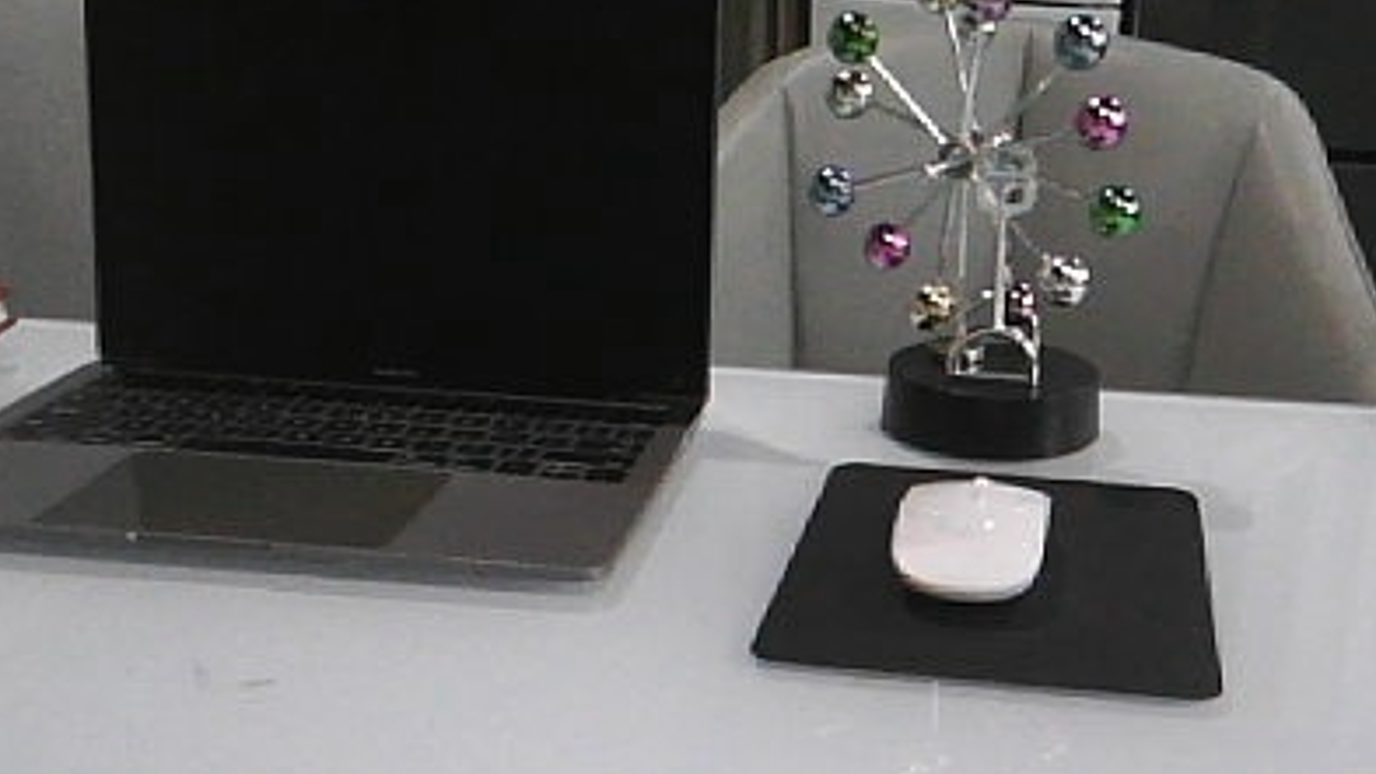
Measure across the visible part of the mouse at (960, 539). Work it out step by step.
Real size: about 5.8 cm
Endpoints: (894, 539), (1045, 539)
Size in the image = 1045 - 894 = 151 px
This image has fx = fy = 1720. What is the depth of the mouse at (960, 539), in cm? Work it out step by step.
Distance from the camera = focal length * real size / size in the image = 1720 * 5.8 / 151 = 66.1 cm
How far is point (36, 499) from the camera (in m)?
0.694
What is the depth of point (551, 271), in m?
0.837
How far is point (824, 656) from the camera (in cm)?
60.6
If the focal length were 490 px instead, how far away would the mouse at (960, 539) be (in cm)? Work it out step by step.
Distance from the camera = focal length * real size / size in the image = 490 * 5.8 / 151 = 18.8 cm
